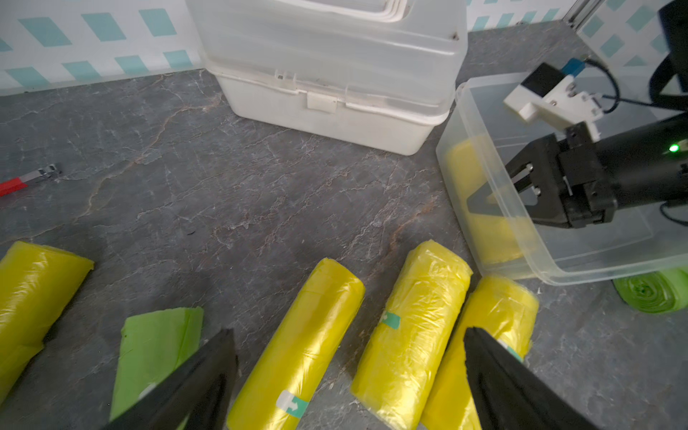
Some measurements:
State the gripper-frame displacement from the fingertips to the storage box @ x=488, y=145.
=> 126 millimeters right, then 39 millimeters up, then 152 millimeters forward
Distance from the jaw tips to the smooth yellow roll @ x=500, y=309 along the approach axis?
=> 87 millimeters
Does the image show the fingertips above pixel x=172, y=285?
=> no
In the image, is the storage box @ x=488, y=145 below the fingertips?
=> no
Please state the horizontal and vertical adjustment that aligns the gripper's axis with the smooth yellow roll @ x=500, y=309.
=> 133 millimeters right, then 80 millimeters down
